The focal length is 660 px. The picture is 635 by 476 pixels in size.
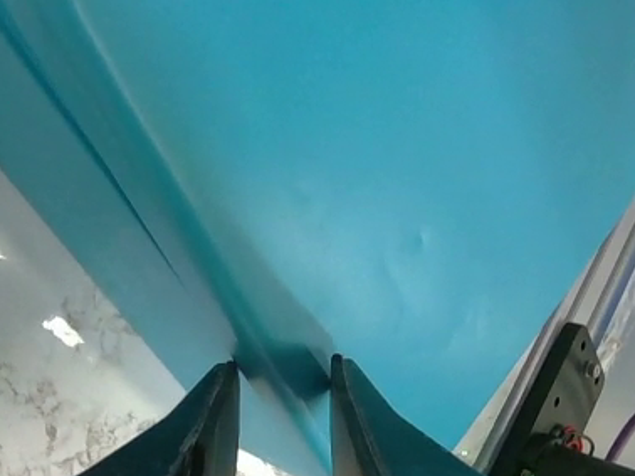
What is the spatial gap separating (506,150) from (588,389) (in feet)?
0.904

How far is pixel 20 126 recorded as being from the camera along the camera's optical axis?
13.1cm

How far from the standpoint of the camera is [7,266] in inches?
6.22

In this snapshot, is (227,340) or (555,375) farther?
(555,375)

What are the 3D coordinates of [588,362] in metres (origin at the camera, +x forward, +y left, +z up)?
(0.404, -0.165, -0.076)

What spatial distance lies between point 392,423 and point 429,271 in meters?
0.078

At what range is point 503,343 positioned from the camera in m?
0.205

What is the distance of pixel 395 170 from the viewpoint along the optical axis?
160mm

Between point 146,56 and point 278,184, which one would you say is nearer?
point 146,56

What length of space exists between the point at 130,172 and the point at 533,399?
1.030ft

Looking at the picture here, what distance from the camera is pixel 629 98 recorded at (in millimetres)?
241

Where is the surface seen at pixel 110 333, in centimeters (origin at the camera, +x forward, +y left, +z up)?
(18.0, 5.8, -2.7)

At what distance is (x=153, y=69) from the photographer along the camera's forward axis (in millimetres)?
114

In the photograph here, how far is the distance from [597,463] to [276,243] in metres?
0.283

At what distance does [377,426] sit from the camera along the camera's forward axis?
0.098 m

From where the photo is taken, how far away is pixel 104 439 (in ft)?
0.596

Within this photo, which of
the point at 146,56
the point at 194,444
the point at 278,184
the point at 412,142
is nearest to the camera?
the point at 194,444

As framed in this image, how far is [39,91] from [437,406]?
130mm

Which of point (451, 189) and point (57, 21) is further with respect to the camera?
point (451, 189)

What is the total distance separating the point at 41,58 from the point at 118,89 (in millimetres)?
13

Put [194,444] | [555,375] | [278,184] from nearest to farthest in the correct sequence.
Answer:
[194,444], [278,184], [555,375]

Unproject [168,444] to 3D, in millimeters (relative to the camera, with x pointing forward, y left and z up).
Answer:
(91, 21, -29)

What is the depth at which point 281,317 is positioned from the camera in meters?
0.139
